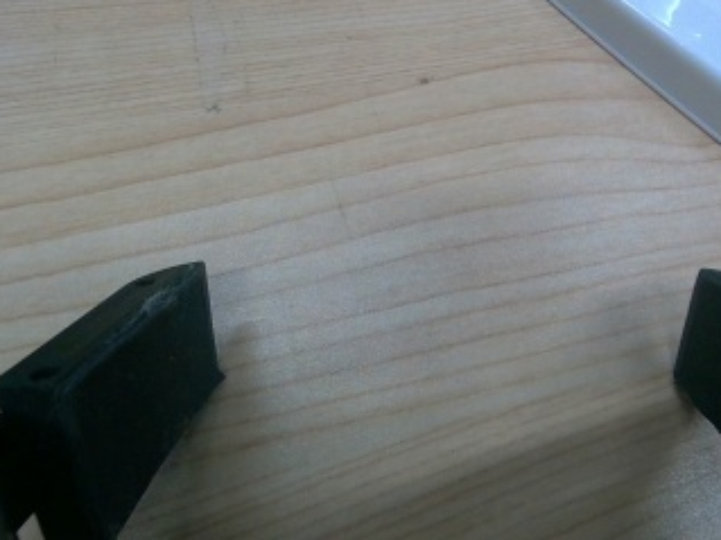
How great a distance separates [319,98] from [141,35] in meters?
0.057

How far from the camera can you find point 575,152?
11.6 centimetres

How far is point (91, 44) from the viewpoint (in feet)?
0.463

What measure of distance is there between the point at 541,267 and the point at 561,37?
74 mm

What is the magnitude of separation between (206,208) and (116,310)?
0.047 meters

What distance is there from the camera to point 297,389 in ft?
0.316

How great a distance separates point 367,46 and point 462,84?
1.15 inches

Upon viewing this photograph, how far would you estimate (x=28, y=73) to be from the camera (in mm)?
137

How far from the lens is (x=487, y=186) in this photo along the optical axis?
0.114 meters

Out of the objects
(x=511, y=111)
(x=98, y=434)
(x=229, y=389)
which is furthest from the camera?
(x=511, y=111)

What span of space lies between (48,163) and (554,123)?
125 millimetres

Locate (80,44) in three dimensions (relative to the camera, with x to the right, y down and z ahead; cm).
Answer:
(-7.7, -6.2, 14.1)

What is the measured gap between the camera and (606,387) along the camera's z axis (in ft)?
0.302

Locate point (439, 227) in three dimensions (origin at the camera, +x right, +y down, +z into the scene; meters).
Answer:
(0.018, -0.010, 0.110)

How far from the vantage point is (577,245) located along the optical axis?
10.6 cm

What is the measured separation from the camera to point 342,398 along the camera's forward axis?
0.095 m

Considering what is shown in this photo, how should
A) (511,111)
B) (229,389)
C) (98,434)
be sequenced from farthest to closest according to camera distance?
(511,111) > (229,389) > (98,434)

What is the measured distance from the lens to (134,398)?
6.9 centimetres

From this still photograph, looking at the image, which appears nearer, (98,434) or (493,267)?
(98,434)

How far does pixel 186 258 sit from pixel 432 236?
0.054 metres

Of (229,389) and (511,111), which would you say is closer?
(229,389)

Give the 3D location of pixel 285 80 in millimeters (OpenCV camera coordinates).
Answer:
(-19, -50, 131)
